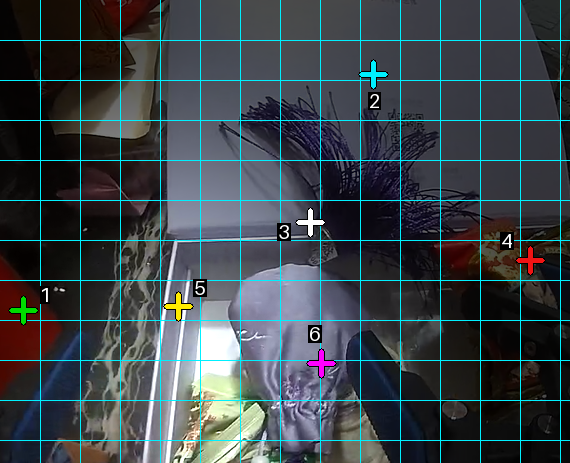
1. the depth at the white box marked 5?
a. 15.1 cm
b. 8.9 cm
a.
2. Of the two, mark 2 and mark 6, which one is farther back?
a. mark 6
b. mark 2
b.
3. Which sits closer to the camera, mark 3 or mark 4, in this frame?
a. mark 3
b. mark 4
b.
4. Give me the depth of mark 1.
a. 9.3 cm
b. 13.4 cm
b.
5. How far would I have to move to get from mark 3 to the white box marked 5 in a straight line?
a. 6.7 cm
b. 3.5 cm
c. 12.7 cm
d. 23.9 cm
a.
